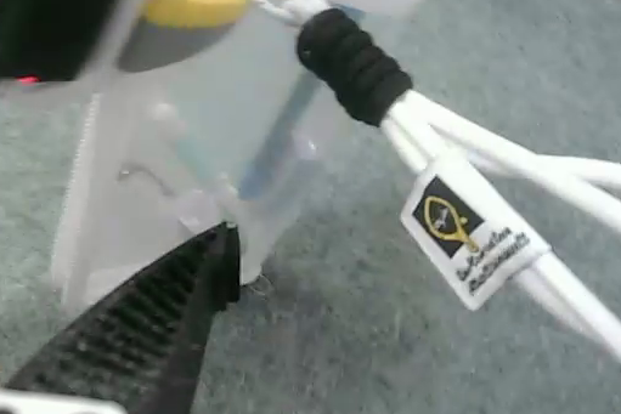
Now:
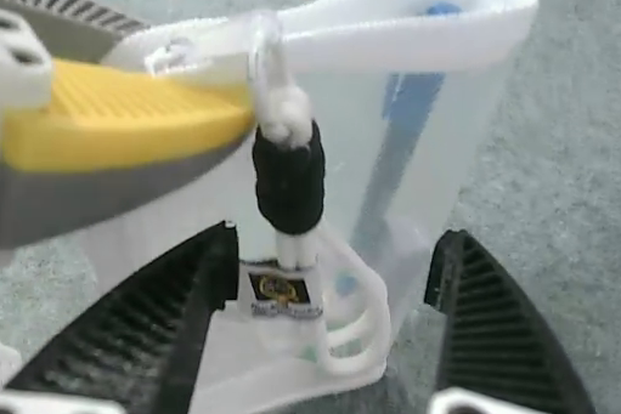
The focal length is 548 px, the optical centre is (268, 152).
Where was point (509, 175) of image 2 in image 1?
[365, 131]
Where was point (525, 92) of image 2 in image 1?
hidden
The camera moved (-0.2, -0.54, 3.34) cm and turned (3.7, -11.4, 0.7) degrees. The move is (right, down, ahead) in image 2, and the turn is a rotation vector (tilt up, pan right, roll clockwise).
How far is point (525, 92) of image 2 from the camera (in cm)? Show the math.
Same point in image 1: hidden, so can't triangulate
Depth by eye ~ 35.4 cm
